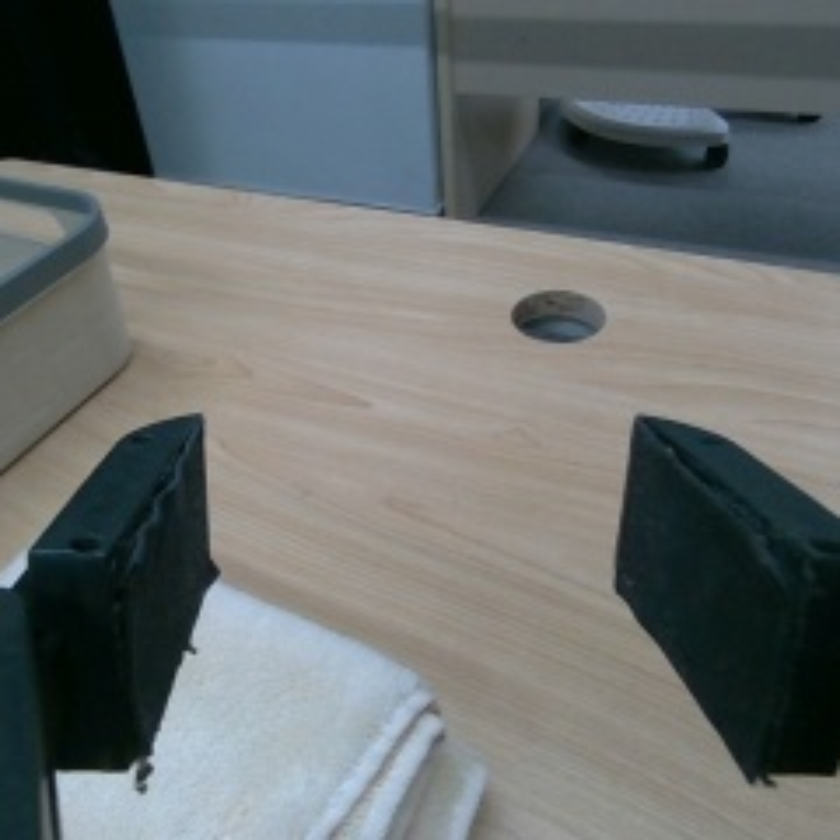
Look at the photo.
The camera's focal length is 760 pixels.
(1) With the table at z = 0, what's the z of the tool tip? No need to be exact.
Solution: 16 centimetres.
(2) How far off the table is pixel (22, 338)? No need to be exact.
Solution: 6 centimetres.
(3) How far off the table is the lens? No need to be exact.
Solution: 24 centimetres.
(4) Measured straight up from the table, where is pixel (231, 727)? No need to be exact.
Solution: 4 centimetres.
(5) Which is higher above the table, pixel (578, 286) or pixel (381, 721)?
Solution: Pixel (381, 721).
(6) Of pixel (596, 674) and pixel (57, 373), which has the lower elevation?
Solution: Pixel (596, 674).
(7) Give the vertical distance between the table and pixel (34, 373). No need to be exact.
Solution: 4 centimetres.
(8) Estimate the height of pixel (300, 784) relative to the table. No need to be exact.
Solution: 4 centimetres.
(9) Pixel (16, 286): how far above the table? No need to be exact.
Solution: 8 centimetres.
